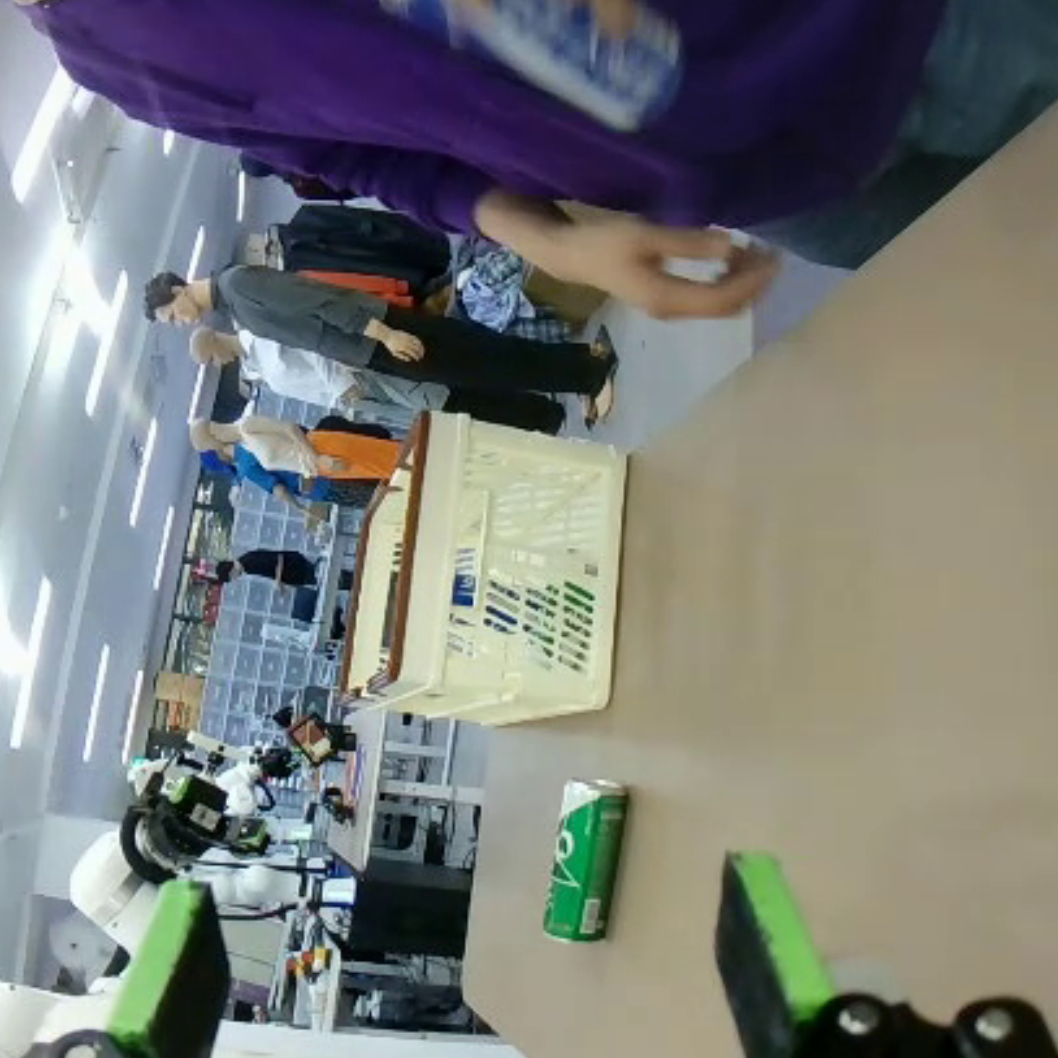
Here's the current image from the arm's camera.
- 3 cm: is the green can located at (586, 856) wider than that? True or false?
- true
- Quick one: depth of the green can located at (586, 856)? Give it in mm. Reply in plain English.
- The distance from the camera to the green can located at (586, 856) is 735 mm.
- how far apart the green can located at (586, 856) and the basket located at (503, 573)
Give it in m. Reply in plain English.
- The distance of the green can located at (586, 856) from the basket located at (503, 573) is about 0.259 m.
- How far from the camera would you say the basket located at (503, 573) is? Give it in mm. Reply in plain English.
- Relative to the camera, the basket located at (503, 573) sits at a depth of 830 mm.
